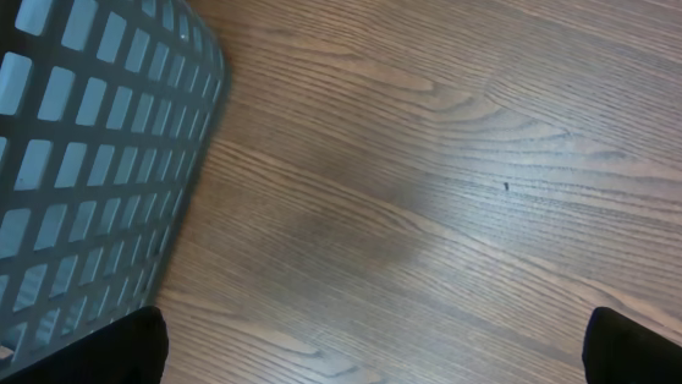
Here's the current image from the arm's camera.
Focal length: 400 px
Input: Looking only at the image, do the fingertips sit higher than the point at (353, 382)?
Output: yes
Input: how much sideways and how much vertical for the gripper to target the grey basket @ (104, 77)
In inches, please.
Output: left 5.9 inches, then up 1.2 inches
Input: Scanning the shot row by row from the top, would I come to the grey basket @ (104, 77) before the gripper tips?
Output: yes
